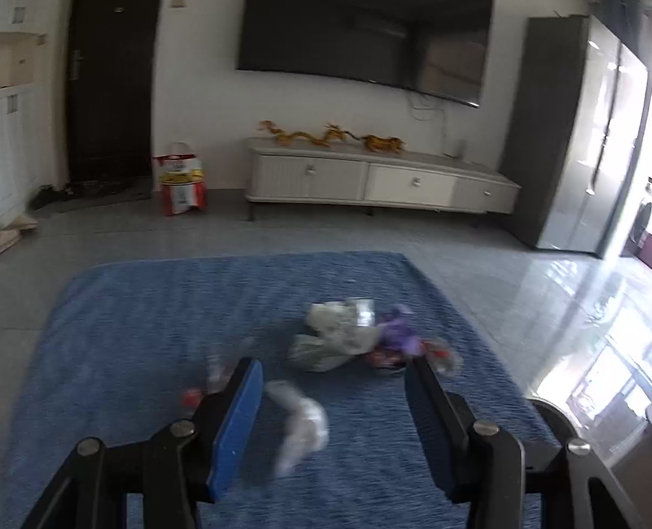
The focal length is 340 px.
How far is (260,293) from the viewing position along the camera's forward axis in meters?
0.468

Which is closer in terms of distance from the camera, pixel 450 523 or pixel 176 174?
pixel 450 523

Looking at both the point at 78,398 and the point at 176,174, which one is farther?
the point at 176,174

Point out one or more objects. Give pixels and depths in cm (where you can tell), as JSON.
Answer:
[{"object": "red cap", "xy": [191, 399]}, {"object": "crumpled white wrapper", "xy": [301, 427], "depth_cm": 26.6}, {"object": "blue cloth", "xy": [132, 323], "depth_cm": 37.8}]

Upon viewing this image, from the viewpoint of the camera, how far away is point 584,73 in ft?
4.355

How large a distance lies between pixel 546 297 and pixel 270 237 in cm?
147.7

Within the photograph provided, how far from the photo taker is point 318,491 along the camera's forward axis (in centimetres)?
23.8

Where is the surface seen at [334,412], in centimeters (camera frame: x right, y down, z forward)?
(0.9, 14.9, 31.4)

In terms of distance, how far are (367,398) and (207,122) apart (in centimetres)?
182.9

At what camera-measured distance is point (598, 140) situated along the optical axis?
158.9 centimetres

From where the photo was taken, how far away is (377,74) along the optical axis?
1.723 m

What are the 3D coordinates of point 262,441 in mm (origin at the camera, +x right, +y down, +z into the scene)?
(-60, 163, 276)

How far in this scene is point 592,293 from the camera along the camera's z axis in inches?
62.73

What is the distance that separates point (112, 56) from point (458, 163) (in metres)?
2.651

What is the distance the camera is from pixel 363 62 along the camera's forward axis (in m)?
1.666

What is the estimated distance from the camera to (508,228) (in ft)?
7.203

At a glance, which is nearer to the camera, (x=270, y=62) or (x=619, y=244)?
(x=270, y=62)

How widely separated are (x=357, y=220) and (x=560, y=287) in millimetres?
1288
